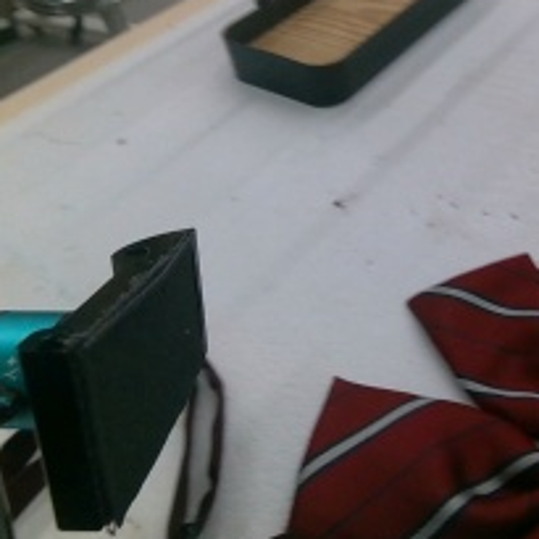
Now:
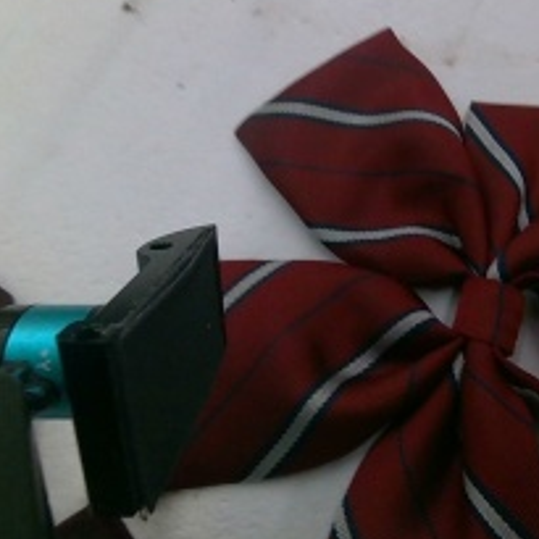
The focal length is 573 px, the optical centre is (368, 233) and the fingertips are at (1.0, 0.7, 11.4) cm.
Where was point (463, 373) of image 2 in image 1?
out of view
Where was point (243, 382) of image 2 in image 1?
[394, 481]
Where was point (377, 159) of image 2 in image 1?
[513, 339]
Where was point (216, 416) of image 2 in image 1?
[369, 504]
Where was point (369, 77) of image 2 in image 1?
[510, 283]
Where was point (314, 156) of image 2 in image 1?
[466, 328]
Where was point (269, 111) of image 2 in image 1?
[436, 291]
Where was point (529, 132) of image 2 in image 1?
out of view
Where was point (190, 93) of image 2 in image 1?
[376, 269]
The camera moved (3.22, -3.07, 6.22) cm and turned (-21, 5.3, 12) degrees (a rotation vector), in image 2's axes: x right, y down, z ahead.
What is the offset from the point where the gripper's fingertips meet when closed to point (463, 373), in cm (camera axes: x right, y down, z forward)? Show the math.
Same point in image 1: out of view, so can't triangulate
Depth by eye ≈ 13.1 cm
Right of the camera = (x - centre x) * depth / focal length = (463 - 368) * 13.1 / 573 = 2.2 cm
Down from the camera = (y - centre y) * depth / focal length = (373 - 233) * 13.1 / 573 = 3.2 cm
From the fingertips = (right, down, depth) - fingertips = (2.2, 3.2, 13.1) - (1.0, 0.7, 11.4) = (1.2, 2.5, 1.7) cm
If I closed now, would that point be between the fingertips? no
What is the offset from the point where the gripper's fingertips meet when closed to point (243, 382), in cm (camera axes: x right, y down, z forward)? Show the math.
Same point in image 1: (394, 481)
Lens distortion: small
Without the rotation = (394, 481) rotated by (21, -5.3, -12) degrees = (367, 254)
Disparity in y = 254 - 382 = -128 px
Pixels from centre = 254 - 233 = 21 px
Depth = (focal length * move down - pixels from centre * move ahead) / disparity = (573 * (-3.07) - 21 * 6.22) / (-128) = (-1759.11 - 130.62) / (-128) = -1889.73 / (-128) = 14.8 cm
Right of the camera = (x - centre x) * depth / focal length = (243 - 368) * 14.8 / 573 = -3.2 cm
Down from the camera = (y - centre y) * depth / focal length = (382 - 233) * 14.8 / 573 = 3.8 cm
From the fingertips = (right, down, depth) - fingertips = (-3.2, 3.8, 14.8) - (1.0, 0.7, 11.4) = (-4.2, 3.1, 3.4) cm
If I closed now, would that point be between the fingertips? no
